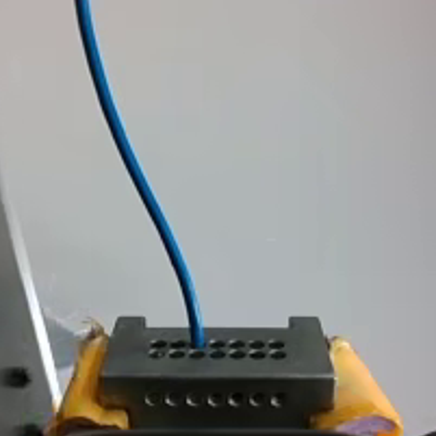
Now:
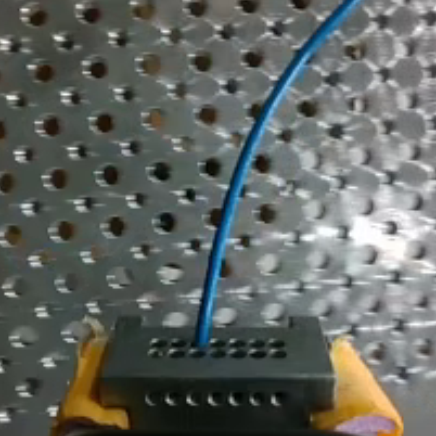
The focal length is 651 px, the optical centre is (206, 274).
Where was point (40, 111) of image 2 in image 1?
out of view
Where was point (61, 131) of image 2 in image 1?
out of view
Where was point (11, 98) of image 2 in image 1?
out of view
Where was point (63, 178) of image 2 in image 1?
out of view
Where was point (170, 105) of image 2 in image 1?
out of view
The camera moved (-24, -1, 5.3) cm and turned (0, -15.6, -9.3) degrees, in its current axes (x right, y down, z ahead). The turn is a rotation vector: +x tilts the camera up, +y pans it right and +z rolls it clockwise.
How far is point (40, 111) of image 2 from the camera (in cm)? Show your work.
In image 1: out of view, so can't triangulate
Estimated depth ≈ 24.7 cm
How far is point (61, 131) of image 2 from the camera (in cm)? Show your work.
In image 1: out of view, so can't triangulate
Estimated depth ≈ 24.8 cm
